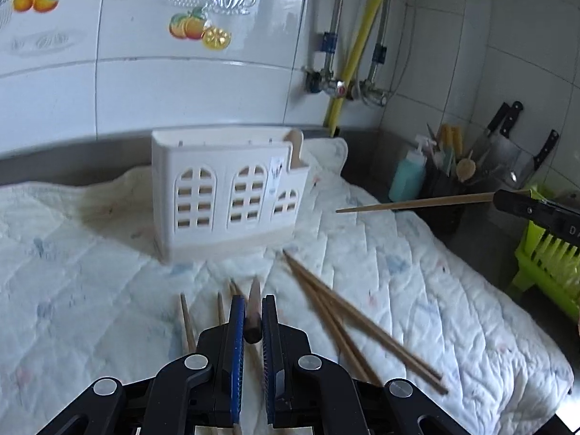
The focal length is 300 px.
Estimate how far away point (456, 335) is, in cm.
28.5
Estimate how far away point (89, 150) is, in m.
0.347
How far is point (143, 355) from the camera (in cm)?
22.9
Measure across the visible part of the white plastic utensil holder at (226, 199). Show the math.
True span ~ 15.8 cm
Opposite edges: (228, 126), (233, 254)
Span in the image = sqrt((233 - 228)**2 + (254 - 126)**2) = 128 px
